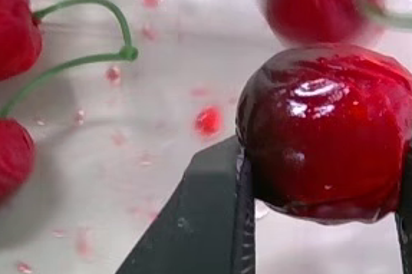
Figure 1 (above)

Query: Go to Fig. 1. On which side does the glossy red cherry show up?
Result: right
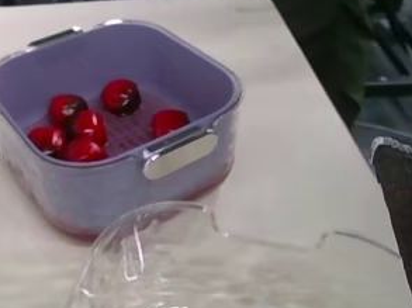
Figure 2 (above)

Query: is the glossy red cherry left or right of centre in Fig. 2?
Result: left
